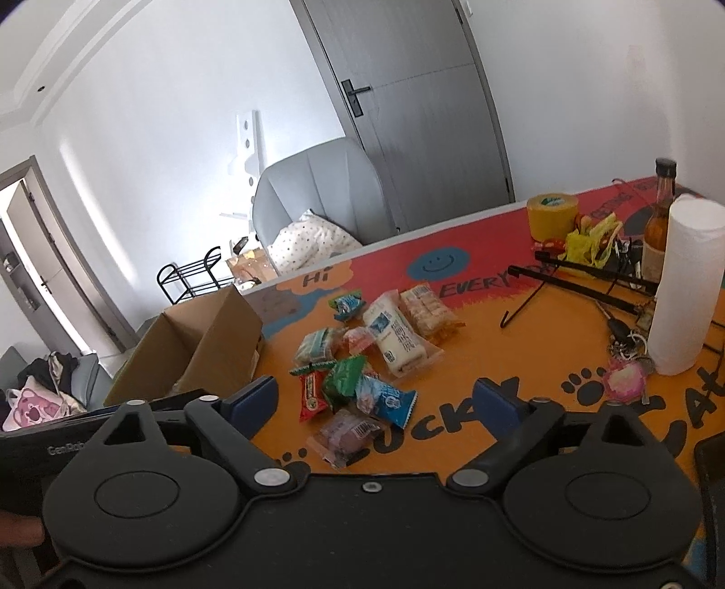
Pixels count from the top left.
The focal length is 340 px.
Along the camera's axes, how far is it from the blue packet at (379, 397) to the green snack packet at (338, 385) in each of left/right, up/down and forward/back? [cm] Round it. Left by 4 cm; up by 1 cm; forward by 1 cm.
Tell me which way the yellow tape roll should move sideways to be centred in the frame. Left.
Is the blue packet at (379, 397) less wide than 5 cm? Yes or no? Yes.
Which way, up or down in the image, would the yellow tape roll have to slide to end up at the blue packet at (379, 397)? Down.
